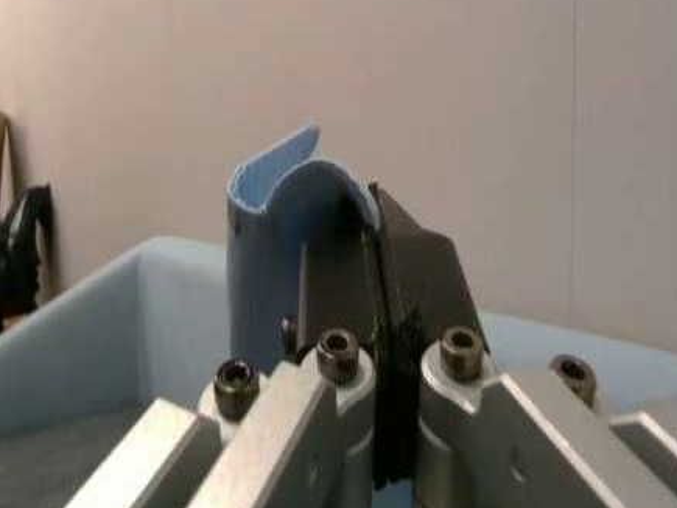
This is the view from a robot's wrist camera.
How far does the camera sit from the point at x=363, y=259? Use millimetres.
132 millimetres
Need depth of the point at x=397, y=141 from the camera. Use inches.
33.0 inches
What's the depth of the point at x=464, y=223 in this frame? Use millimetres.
763 millimetres
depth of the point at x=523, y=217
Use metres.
0.695 metres
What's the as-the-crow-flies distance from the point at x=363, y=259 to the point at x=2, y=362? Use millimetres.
1362 millimetres
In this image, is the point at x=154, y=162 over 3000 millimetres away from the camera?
no
